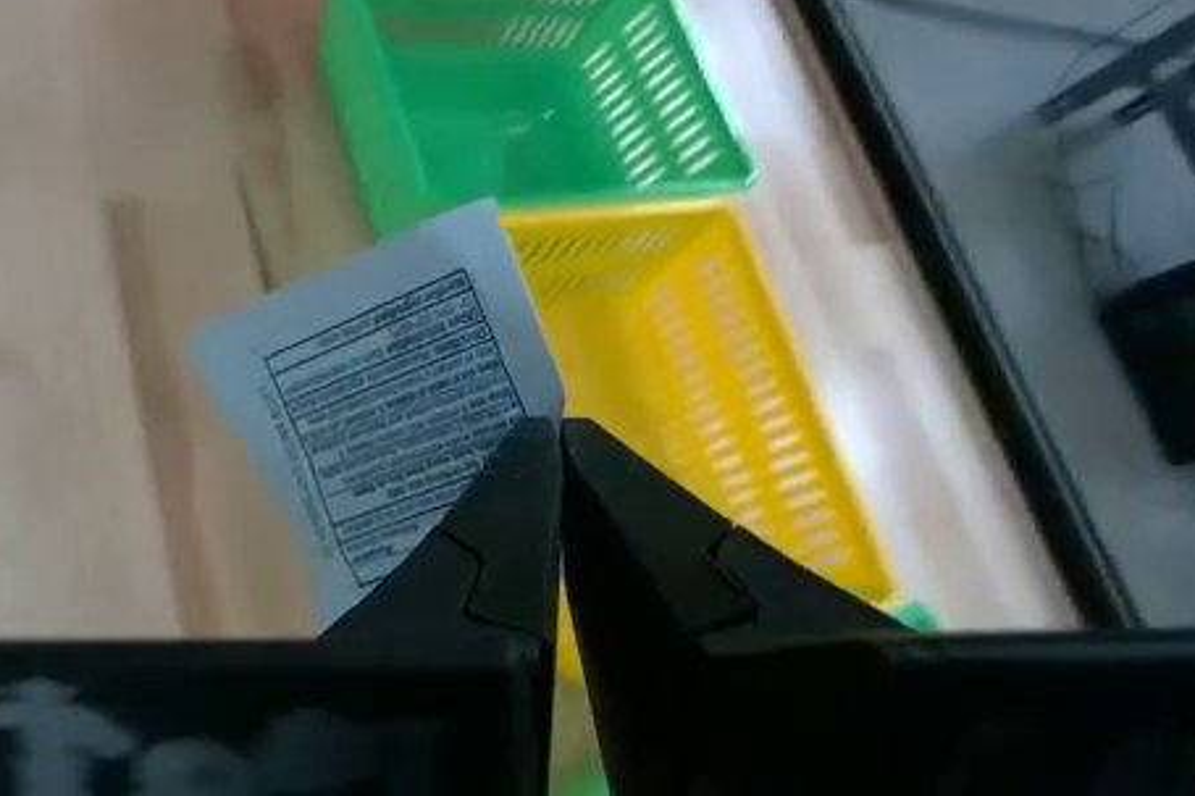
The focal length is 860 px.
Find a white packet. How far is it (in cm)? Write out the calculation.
Pixel: (379, 374)
Edge pixels: (263, 476), (544, 340)
Apparent span = sqrt((544 - 263)^2 + (476 - 340)^2) = 312 px
Physical span ≈ 4.1 cm
Depth = focal length * physical span / apparent span = 860 * 4.1 / 312 = 11.3 cm
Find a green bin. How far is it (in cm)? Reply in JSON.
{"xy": [513, 72], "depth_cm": 37.6}
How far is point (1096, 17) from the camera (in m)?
3.210
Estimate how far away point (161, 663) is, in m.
0.034
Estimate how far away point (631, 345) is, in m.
0.343
